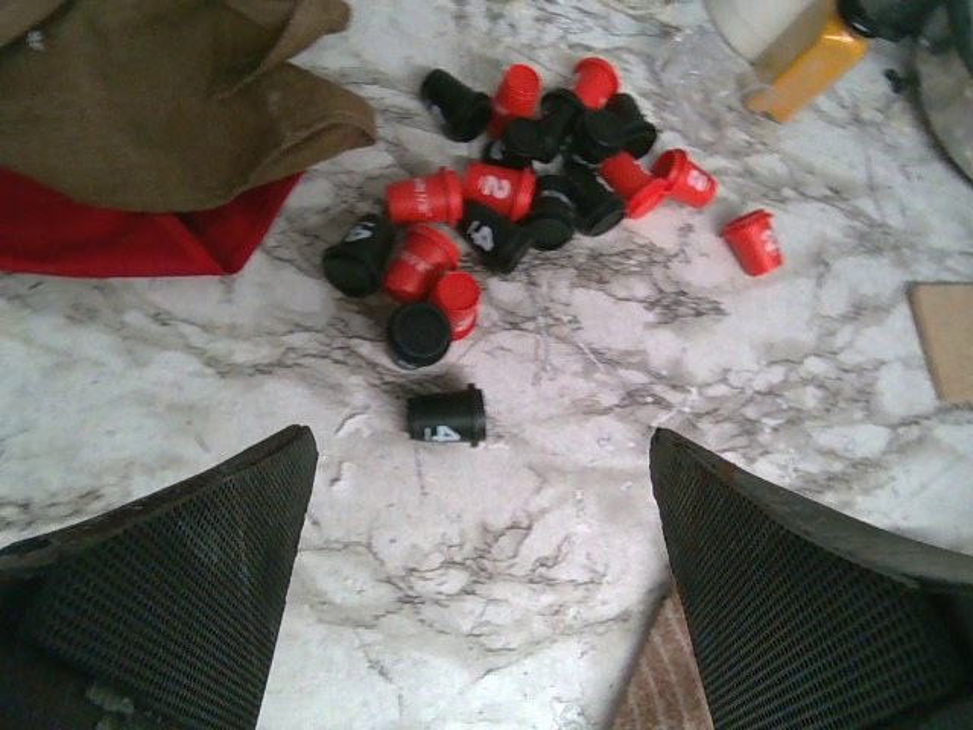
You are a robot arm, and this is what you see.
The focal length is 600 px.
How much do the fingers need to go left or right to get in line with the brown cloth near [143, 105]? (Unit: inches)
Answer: For the brown cloth near [143, 105]: 6.7 in left.
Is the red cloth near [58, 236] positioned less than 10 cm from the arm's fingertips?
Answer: No
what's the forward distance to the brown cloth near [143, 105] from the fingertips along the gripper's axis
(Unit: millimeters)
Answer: Around 216 mm forward.
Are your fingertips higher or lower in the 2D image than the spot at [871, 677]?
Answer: The fingertips are higher in the 2D image.
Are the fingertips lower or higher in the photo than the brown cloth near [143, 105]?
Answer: The fingertips are lower in the photo.
